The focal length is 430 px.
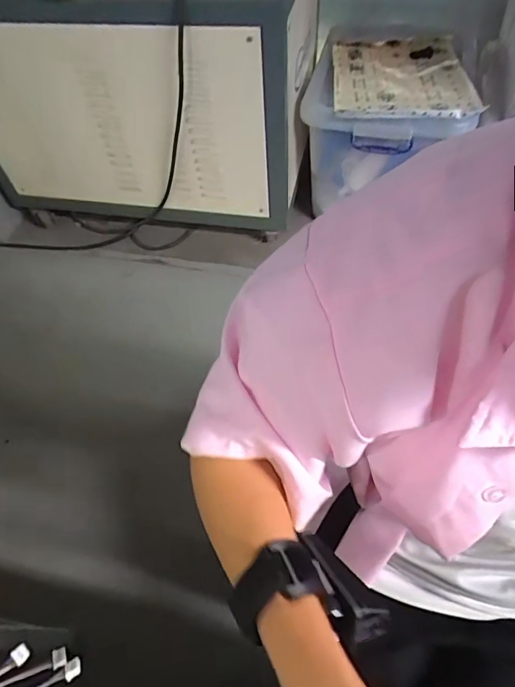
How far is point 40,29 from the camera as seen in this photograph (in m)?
1.10

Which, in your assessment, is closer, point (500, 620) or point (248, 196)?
point (500, 620)

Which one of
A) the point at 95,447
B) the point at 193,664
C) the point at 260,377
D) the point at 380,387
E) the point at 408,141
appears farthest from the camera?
the point at 408,141

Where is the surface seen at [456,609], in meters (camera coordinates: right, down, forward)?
(0.179, 0.240, 0.390)

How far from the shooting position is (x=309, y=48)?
4.516 ft

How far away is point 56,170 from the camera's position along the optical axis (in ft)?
4.80

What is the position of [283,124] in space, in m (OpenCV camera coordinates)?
(0.080, -0.662, 1.305)

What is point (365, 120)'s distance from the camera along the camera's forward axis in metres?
1.21

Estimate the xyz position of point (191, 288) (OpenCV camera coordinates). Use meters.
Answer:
(-0.227, -0.190, 1.486)

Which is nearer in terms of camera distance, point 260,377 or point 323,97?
point 260,377

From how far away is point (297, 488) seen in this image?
0.29 meters

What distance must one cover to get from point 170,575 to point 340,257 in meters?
0.98

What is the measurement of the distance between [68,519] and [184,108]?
1.09 metres

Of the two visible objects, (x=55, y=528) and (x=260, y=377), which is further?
(x=55, y=528)

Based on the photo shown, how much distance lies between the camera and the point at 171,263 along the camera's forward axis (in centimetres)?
153.0

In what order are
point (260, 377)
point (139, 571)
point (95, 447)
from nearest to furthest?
1. point (260, 377)
2. point (139, 571)
3. point (95, 447)

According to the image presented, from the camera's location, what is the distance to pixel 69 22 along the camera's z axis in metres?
1.09

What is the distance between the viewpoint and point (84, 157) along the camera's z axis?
56.04 inches

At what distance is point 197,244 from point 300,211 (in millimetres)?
388

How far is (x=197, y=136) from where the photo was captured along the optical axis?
49.30 inches

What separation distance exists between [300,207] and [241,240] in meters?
0.25

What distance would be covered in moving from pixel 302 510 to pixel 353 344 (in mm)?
154

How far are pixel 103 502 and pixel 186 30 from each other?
1121 millimetres
